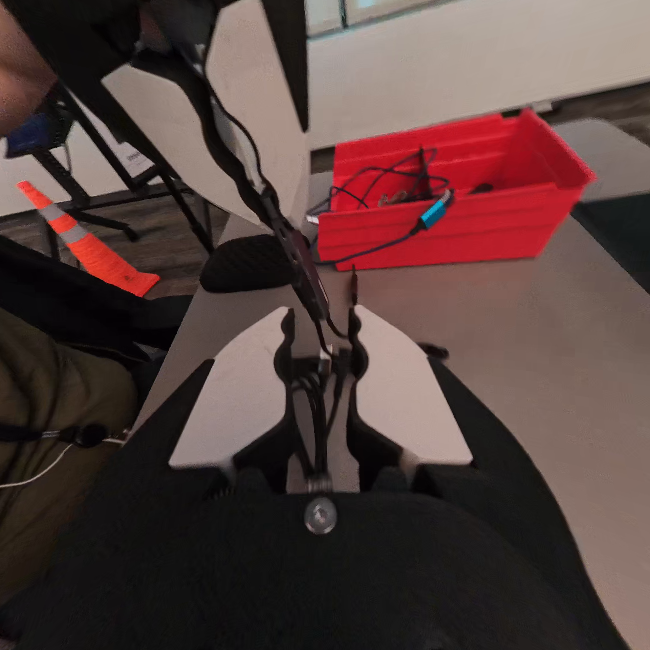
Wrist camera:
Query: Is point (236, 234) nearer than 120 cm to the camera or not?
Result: yes
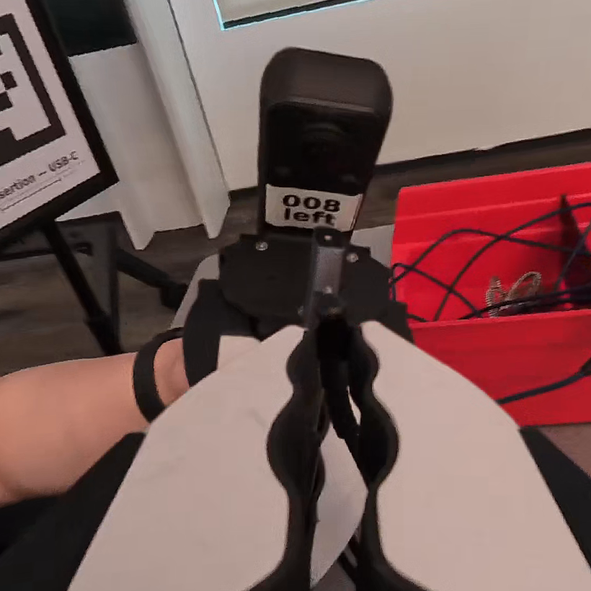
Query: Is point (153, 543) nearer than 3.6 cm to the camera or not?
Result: no
